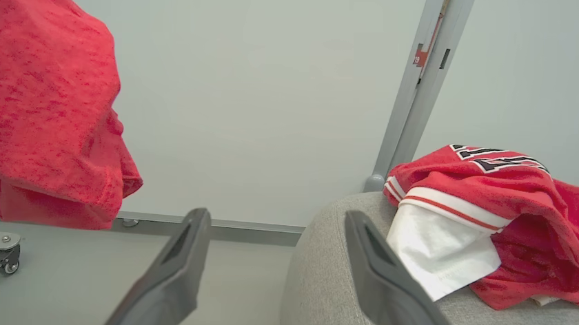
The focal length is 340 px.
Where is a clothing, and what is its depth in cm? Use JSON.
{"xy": [484, 187], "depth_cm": 26.0}
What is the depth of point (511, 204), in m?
0.245
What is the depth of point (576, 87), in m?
0.626
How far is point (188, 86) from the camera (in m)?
0.630
